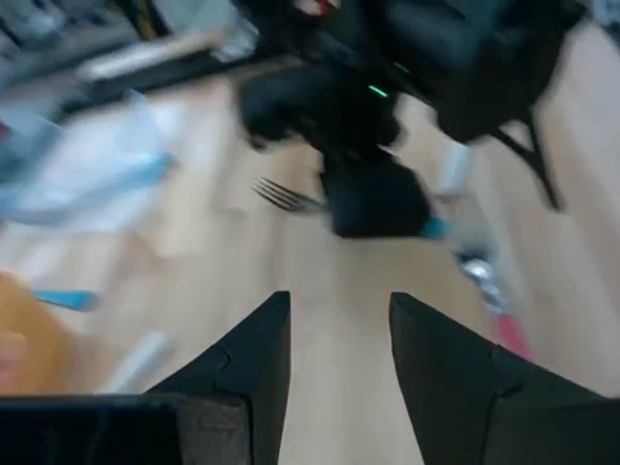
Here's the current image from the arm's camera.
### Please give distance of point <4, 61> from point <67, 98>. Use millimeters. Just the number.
4195

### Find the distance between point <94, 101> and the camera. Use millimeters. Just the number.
649

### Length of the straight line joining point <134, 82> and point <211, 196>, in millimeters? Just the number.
333

